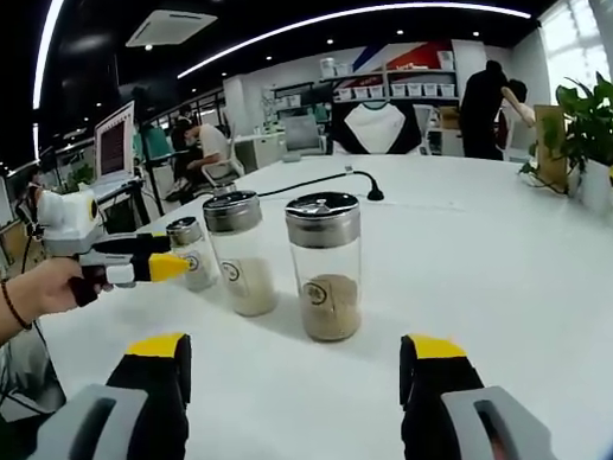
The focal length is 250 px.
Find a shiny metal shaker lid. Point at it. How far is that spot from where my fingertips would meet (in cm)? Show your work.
Where the fingertips would meet: at (315, 328), depth ≈ 12.8 cm
Shiny metal shaker lid: at (323, 219), depth ≈ 15.6 cm
Forward = object depth − fingertip depth = 15.6 − 12.8 = 2.8 cm
Right of the fingertips ≈ 0.6 cm
Down from the fingertips ≈ -5.9 cm
Straight-line distance = √(forward² + right² + down²) = √(2.8² + 0.6² + (-5.9)²) = 6.6 cm
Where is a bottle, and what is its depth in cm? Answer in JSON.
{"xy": [185, 232], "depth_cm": 27.2}
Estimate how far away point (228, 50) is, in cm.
364.1
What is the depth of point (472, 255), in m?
0.27
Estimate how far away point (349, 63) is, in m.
4.44
